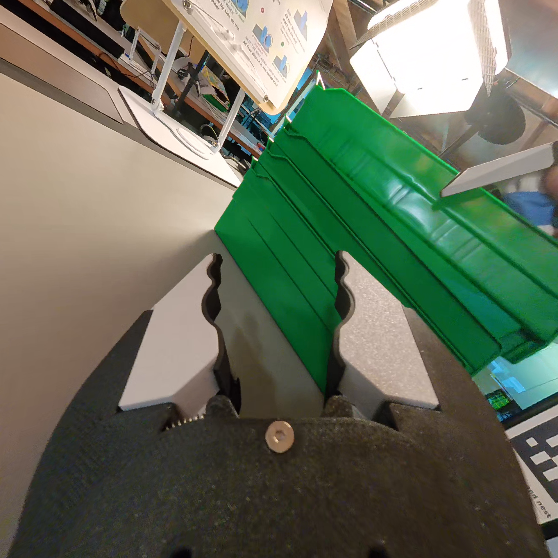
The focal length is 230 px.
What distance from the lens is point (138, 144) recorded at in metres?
0.312

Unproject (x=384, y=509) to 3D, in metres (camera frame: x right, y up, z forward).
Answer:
(0.018, -0.040, 0.041)

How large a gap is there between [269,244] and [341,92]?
15.6 centimetres

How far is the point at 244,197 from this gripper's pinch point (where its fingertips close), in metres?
0.148

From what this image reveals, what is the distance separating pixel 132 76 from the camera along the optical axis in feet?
3.880

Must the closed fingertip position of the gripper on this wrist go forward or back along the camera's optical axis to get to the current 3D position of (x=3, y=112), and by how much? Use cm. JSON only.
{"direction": "forward", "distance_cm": 3.2}

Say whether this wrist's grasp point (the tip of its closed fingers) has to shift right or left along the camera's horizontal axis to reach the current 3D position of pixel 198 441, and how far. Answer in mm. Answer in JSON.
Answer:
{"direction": "left", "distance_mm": 17}

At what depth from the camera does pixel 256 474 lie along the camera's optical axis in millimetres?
45

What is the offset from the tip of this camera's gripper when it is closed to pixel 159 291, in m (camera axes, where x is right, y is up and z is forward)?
(-0.092, -0.026, 0.028)

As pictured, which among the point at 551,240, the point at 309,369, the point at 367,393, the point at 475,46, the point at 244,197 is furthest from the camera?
the point at 475,46

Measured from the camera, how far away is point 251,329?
0.754ft

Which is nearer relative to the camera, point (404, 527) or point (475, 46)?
point (404, 527)

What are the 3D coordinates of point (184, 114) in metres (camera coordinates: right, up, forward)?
(-0.628, 1.096, 1.564)

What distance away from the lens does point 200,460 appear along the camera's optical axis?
4.7cm

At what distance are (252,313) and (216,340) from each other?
171 mm

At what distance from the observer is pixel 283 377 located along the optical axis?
0.715 feet

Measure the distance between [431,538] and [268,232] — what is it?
9.57 inches

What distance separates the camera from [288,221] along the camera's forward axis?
0.246m

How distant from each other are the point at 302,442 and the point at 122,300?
0.151 metres

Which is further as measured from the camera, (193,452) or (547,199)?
(547,199)

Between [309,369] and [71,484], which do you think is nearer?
[71,484]

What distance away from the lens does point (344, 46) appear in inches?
182.70

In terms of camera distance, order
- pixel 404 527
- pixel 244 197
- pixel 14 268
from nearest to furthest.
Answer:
pixel 404 527 → pixel 14 268 → pixel 244 197

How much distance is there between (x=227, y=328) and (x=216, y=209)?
0.214 m

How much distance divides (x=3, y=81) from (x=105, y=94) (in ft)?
0.545

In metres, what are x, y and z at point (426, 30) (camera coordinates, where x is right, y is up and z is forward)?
(0.289, 0.485, 0.457)

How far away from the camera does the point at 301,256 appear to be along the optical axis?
0.792 feet
